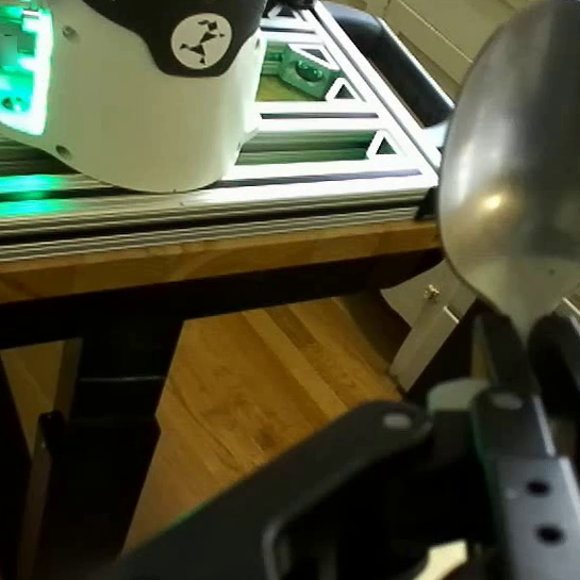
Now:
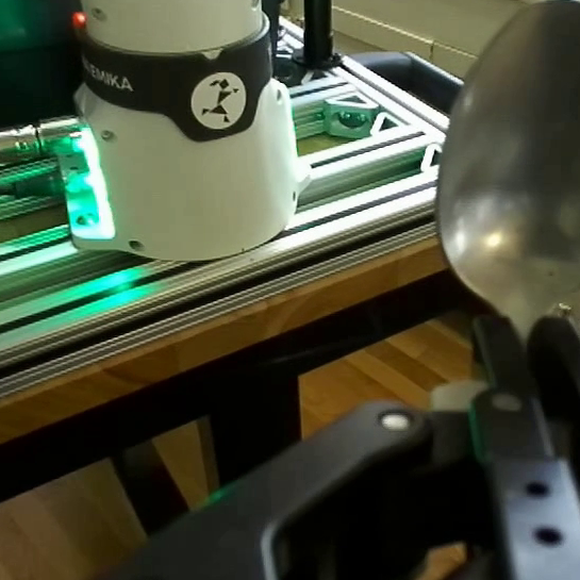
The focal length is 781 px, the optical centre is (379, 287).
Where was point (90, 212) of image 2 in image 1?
[21, 98]
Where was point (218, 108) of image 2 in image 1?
[198, 47]
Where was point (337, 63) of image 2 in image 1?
[309, 6]
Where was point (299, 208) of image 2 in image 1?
[240, 159]
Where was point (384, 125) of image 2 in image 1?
[341, 92]
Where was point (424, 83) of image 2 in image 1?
[387, 56]
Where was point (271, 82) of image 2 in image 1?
[256, 33]
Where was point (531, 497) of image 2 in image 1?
on the gripper
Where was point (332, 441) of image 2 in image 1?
on the gripper
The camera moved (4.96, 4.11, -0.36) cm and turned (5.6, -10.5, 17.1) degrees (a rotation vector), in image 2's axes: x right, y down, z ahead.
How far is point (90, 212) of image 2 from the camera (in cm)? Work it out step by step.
Same point in image 1: (21, 98)
Lens distortion: small
Corrected for the turn = (21, 98) rotated by (-5.6, 10.5, -17.1) degrees = (159, 270)
Parallax in x = 159 - 90 = 69 px
Pixels from centre = 159 - 379 = -220 px
Depth = (focal length * move right - pixels from centre * move ahead) / parallax = (781 * 4.96 - (-220) * (-0.36)) / 69 = (3873.76 - 79.2) / 69 = 3794.56 / 69 = 55.0 cm
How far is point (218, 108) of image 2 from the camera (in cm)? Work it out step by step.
Same point in image 1: (198, 47)
Lens distortion: small
Corrected for the turn = (198, 47) rotated by (-5.6, 10.5, -17.1) degrees = (297, 173)
Parallax in x = 297 - 218 = 79 px
Pixels from centre = 297 - 379 = -82 px
Depth = (focal length * move right - pixels from centre * move ahead) / parallax = (781 * 4.96 - (-82) * (-0.36)) / 79 = (3873.76 - 29.52) / 79 = 3844.24 / 79 = 48.7 cm
